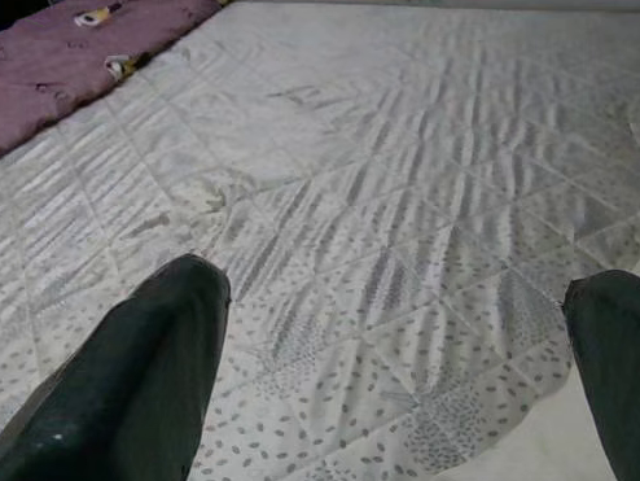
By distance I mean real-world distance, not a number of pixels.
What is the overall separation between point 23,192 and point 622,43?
1119 mm

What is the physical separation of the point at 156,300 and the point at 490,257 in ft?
1.86

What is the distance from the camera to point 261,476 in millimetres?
424

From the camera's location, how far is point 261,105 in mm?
955

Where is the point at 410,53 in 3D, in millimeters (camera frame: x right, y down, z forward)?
(186, -382, 1087)

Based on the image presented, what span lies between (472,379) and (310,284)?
8.15 inches

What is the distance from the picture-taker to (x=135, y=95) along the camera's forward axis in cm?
104.3

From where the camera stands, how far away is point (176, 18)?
1.29m

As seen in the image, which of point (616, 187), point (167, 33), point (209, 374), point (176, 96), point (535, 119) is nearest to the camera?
point (209, 374)

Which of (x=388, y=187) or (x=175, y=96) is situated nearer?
(x=388, y=187)

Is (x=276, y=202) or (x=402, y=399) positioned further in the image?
(x=276, y=202)

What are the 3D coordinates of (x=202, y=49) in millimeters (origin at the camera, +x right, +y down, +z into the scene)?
(-256, -419, 1201)

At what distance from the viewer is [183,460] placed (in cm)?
8.1

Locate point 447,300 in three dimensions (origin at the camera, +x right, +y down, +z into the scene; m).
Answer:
(0.136, 0.064, 0.553)

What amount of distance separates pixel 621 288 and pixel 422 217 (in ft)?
1.93

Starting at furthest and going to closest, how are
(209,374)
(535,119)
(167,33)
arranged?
1. (167,33)
2. (535,119)
3. (209,374)

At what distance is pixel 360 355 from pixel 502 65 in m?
0.75

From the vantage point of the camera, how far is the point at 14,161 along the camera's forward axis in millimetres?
880

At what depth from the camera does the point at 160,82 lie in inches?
42.42

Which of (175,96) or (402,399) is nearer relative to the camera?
(402,399)

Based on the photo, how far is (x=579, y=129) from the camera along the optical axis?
80.7 centimetres

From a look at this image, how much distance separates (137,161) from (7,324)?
334mm

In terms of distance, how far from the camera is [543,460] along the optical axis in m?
0.32
